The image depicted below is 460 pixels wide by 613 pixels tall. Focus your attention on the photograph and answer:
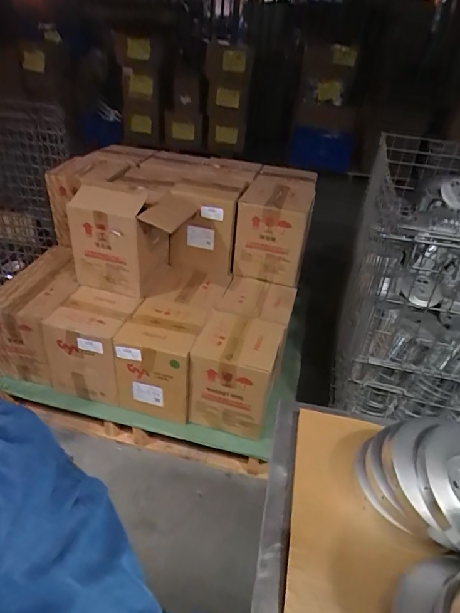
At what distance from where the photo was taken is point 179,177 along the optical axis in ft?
4.760

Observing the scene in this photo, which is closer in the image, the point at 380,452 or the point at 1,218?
the point at 380,452

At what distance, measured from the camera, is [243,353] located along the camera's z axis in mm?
1152

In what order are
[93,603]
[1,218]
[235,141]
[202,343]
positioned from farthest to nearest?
[235,141], [1,218], [202,343], [93,603]

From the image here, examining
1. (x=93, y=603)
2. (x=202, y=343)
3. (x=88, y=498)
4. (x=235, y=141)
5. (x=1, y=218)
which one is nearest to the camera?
(x=93, y=603)

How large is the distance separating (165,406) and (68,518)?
950 millimetres

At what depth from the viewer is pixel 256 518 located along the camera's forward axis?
1187mm

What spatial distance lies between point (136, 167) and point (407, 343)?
3.448 feet

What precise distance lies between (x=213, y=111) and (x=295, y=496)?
2.550 meters

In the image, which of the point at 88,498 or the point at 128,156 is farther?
the point at 128,156

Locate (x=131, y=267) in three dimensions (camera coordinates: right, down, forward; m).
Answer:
(-0.285, -0.111, 1.240)

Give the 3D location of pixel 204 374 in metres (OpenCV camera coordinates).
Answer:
(-0.069, 0.186, 1.173)

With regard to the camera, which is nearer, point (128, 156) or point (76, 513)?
point (76, 513)

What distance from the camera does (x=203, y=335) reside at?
1.216 m

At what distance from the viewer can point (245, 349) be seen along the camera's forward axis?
1.165m

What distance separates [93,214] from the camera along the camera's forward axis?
3.884 feet

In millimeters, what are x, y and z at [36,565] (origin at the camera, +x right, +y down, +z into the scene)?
(-126, 170, 281)

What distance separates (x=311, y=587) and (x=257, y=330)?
854mm

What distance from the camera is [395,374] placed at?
110.5 cm

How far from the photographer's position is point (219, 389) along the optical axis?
118.1cm

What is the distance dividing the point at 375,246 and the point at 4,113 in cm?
138.8

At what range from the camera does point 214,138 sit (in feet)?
8.954

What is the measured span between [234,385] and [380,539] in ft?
2.407
